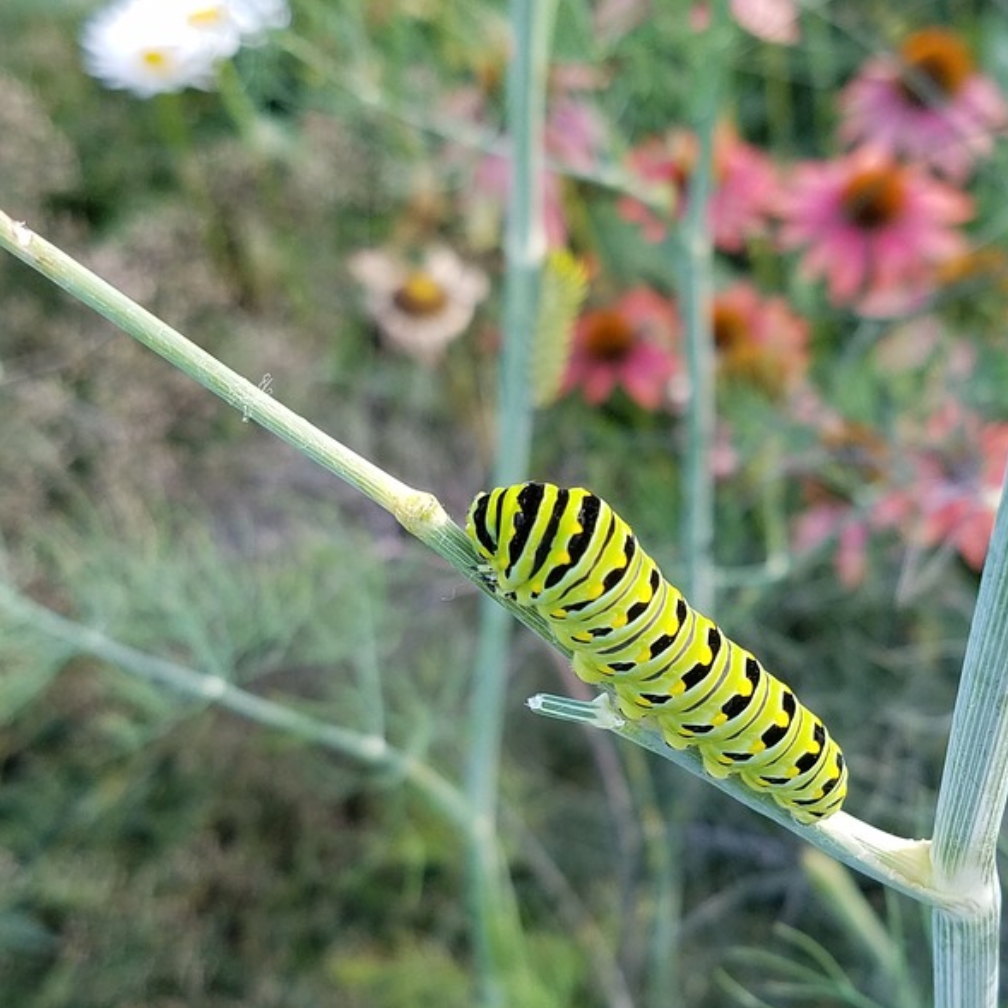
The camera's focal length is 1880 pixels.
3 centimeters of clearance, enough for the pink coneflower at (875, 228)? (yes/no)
No

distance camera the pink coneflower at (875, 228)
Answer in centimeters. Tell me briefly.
In this image, the depth of the pink coneflower at (875, 228) is roughly 72 centimeters.

